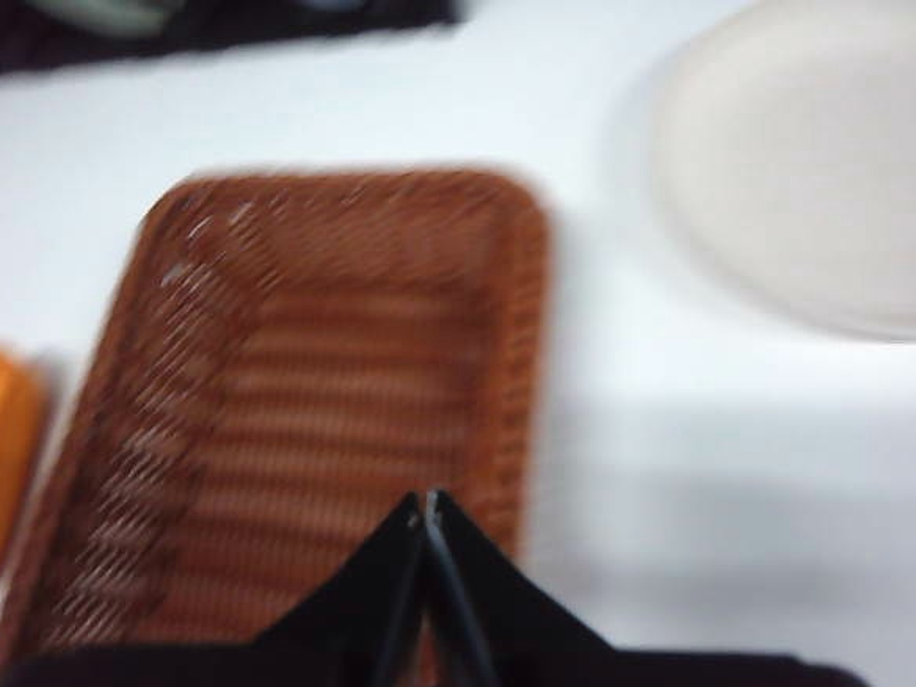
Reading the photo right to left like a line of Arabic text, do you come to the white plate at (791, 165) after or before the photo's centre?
before
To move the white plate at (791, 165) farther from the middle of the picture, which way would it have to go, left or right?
right
